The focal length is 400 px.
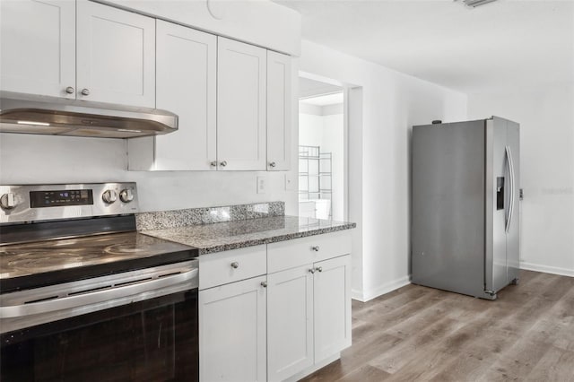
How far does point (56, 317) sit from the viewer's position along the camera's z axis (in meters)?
1.41

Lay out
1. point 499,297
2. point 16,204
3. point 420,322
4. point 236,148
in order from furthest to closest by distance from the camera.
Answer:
point 499,297 > point 420,322 > point 236,148 > point 16,204

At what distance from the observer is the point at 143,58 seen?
200 cm

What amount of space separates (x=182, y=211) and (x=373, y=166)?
87.2 inches

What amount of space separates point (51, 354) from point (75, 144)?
1.07m

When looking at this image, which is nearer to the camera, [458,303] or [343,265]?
[343,265]

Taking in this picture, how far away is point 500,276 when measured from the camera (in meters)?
4.07

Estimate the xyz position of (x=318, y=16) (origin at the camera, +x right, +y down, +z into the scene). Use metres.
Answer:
(0.23, -1.24, 2.86)

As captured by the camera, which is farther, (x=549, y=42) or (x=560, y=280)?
(x=560, y=280)

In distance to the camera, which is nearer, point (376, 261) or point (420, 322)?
point (420, 322)

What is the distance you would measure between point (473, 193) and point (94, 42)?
3570mm

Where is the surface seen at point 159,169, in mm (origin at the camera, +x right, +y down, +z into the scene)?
(-664, -114, 2088)

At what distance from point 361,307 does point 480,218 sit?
4.86 feet

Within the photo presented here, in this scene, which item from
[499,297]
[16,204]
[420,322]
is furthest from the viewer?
[499,297]

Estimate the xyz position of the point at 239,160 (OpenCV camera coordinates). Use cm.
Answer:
(-29, -18, 245)

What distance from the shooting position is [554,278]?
4.78 meters

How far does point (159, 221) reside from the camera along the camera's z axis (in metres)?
2.34

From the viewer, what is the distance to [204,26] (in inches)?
88.0

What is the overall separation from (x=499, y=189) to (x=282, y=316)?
2930mm

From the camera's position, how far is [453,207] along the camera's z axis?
4164 millimetres

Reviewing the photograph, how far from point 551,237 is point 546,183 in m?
0.67

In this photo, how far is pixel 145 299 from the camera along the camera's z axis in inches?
64.5

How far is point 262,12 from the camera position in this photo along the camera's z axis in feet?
8.39
